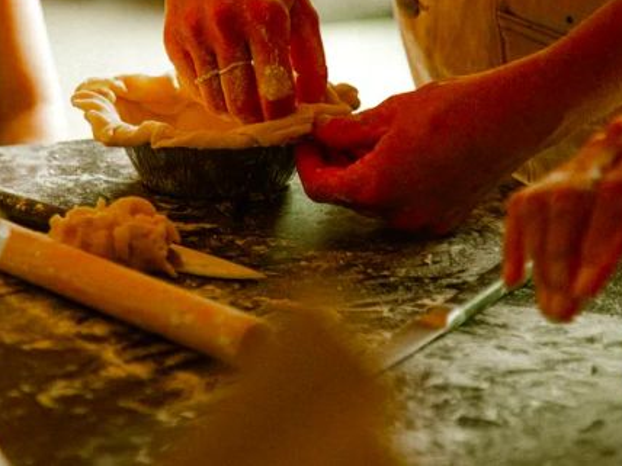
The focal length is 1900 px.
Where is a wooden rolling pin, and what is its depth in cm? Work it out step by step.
Location: (132, 296)
Edges: (5, 247), (255, 343)
Size in pixels = √((255 − 5)² + (343 − 247)²) = 268 px
Physical size ≈ 15.3 cm
Depth = focal length × physical size / size in pixels = 1900 × 15.3 / 268 = 108.5 cm
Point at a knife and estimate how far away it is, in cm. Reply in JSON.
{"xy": [45, 211], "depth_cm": 122.6}
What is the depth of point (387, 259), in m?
1.207
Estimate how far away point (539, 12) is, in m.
1.466
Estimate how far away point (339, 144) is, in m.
1.271
